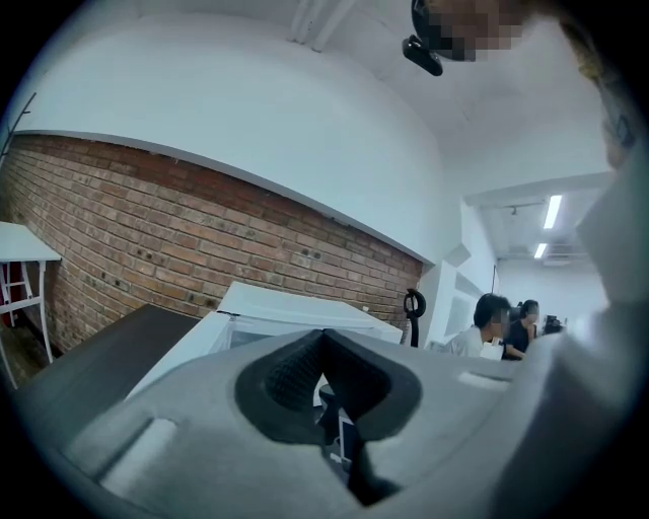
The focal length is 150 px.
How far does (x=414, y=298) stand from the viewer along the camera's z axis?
2.990 ft

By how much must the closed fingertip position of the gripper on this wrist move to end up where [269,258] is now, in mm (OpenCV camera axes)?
(-269, -48, 599)

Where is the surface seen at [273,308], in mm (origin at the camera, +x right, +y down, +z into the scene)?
(-107, 108, 307)

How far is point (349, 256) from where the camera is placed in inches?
36.03

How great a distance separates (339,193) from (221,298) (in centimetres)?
75.0

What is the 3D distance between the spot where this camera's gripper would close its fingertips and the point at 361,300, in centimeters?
91.2

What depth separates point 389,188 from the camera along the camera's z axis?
0.893m

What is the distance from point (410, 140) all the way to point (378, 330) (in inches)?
61.05

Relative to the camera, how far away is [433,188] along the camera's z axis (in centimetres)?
118.6

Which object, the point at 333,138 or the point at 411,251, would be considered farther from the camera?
the point at 411,251

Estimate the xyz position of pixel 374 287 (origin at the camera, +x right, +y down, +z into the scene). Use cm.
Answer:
(34.9, 20.3, 101.3)

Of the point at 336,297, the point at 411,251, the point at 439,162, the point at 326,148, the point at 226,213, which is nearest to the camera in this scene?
the point at 226,213

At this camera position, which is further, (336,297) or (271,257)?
(336,297)

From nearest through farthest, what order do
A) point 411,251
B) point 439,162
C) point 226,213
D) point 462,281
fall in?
point 226,213
point 411,251
point 439,162
point 462,281

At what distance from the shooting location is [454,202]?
3.641ft

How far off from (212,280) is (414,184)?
1.443 m

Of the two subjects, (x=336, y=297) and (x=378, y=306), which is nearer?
(x=336, y=297)

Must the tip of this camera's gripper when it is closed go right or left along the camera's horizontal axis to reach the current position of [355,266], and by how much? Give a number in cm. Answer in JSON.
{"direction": "right", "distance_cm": 18.8}

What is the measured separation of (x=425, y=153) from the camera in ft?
3.832

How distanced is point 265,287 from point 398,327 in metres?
1.108

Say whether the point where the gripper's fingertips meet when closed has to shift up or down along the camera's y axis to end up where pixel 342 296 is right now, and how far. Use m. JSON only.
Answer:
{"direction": "down", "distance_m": 0.177}

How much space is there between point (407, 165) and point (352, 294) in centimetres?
106.0

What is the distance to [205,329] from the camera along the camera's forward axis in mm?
150

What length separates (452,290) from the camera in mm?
1253

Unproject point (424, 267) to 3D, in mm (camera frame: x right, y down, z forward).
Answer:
(932, 85, 1272)

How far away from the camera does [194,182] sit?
53.6cm

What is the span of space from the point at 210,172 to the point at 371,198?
2.772ft
